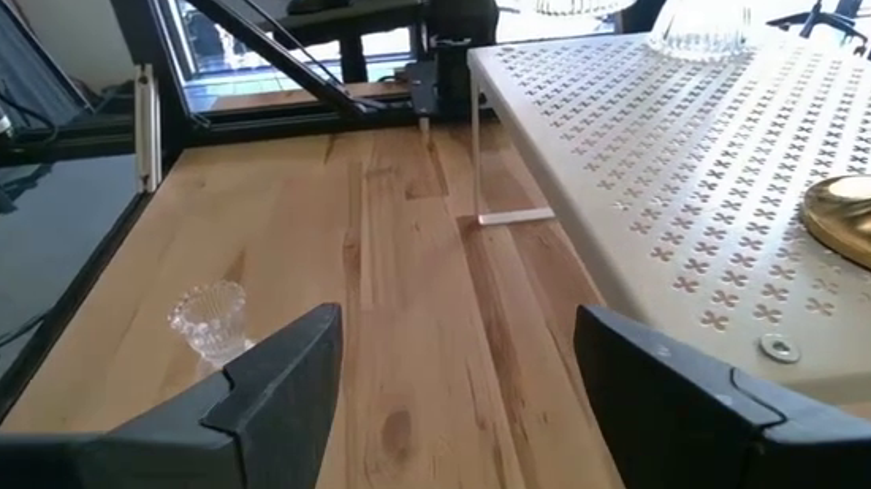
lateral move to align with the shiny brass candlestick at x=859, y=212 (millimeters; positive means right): 139
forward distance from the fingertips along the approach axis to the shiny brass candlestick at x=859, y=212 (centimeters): 6.9
